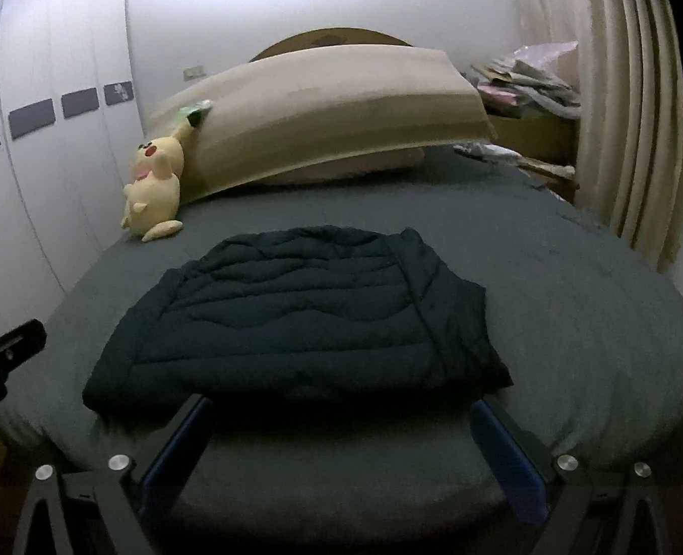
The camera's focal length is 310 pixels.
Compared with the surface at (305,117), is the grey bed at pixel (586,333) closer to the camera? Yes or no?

yes

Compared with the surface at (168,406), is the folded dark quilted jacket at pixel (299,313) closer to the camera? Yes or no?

no

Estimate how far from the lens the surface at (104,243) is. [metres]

1.500m

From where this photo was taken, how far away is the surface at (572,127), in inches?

43.4in

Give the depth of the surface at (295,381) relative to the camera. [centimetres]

27.5cm

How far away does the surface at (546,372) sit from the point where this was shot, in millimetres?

299mm

